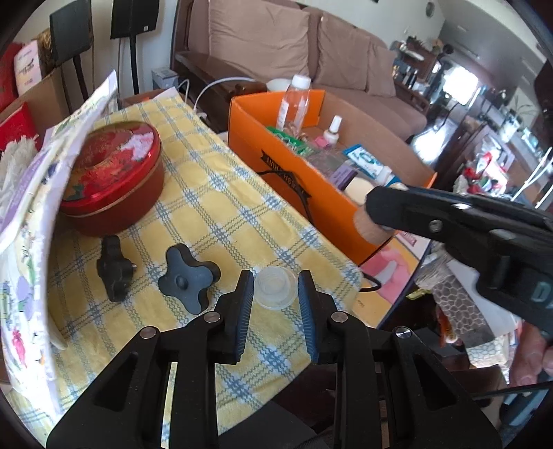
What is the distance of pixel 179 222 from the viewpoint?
15.9 centimetres

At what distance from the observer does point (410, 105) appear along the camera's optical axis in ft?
4.79

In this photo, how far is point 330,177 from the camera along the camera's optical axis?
10.94 inches

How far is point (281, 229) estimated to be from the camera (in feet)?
0.57

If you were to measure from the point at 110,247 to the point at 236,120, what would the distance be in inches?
10.19

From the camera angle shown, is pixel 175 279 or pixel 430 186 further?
pixel 430 186

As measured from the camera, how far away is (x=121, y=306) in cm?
11.1

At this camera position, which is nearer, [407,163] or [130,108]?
[130,108]

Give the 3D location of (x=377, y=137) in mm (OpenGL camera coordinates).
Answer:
(211, 173, -373)

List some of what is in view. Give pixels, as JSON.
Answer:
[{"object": "clear cup", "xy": [275, 288]}]

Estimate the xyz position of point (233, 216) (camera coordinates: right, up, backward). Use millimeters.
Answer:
(-33, 5, -171)

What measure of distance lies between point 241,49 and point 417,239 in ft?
2.76

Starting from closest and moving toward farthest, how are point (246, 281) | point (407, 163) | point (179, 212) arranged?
point (246, 281) → point (179, 212) → point (407, 163)

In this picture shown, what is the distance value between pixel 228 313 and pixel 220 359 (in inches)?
0.84

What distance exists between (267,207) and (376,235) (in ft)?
0.33

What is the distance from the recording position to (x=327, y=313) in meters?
0.08

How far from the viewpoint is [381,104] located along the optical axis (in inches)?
45.17

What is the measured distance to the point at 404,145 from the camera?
0.34 meters
